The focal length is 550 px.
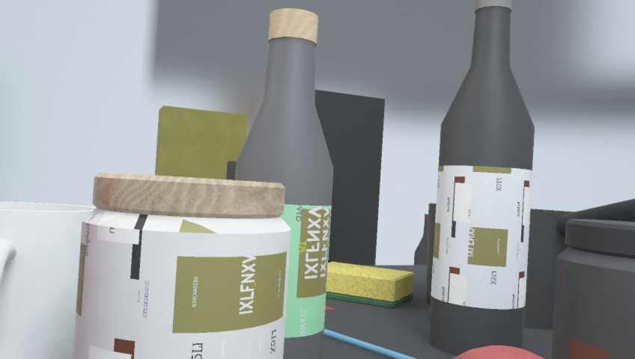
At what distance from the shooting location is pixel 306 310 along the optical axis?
1.037 ft

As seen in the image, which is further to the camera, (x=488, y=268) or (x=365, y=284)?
(x=365, y=284)

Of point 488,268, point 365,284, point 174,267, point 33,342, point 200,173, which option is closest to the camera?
point 174,267

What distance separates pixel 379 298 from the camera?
1.972ft

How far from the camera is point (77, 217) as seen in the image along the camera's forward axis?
0.293 meters

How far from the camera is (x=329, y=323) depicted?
513mm

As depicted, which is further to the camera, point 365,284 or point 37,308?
point 365,284

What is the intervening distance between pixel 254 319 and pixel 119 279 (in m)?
0.052

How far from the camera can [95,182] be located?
8.70 inches

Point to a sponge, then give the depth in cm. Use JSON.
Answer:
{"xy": [369, 285], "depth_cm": 60.7}

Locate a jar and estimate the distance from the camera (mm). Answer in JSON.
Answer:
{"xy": [182, 269], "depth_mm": 199}

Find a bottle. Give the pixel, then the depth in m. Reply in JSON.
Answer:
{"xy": [483, 199], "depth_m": 0.429}

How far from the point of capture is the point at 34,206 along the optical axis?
0.344 m

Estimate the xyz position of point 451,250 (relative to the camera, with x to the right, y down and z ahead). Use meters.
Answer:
(0.107, 0.057, 0.442)

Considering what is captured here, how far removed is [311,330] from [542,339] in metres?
0.281

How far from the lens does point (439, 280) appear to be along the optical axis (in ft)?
1.482

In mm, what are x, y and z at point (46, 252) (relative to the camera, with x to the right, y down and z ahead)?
(-138, 37, 280)

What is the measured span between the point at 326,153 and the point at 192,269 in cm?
14.8

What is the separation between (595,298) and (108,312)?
0.212 metres

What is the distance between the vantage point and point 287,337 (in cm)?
31.1
